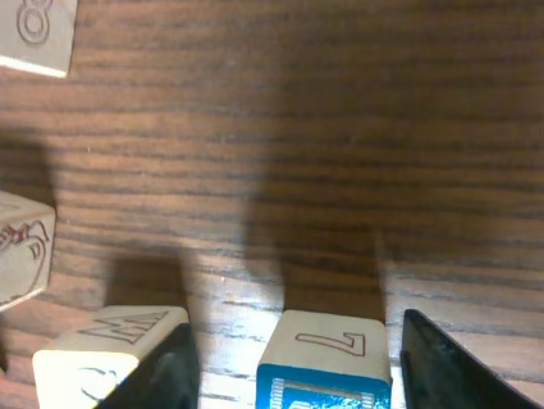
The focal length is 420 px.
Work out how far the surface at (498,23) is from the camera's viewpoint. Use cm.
~9.9 centimeters
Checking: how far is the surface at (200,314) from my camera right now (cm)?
~12.8 centimeters
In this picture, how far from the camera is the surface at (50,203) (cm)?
~13.4 centimeters
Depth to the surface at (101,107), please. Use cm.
~12.6 centimeters
